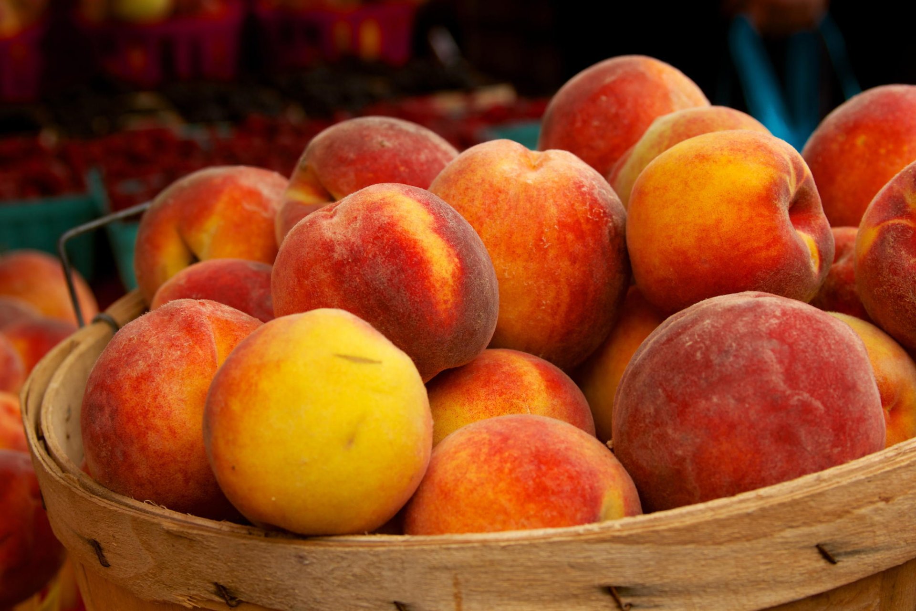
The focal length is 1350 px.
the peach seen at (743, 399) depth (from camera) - 379 millimeters
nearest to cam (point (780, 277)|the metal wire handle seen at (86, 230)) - Point (780, 277)
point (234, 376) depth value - 374 millimeters
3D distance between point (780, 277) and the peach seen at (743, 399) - 64 millimeters
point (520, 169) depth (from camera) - 458 millimeters
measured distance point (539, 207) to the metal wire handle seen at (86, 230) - 189 millimeters
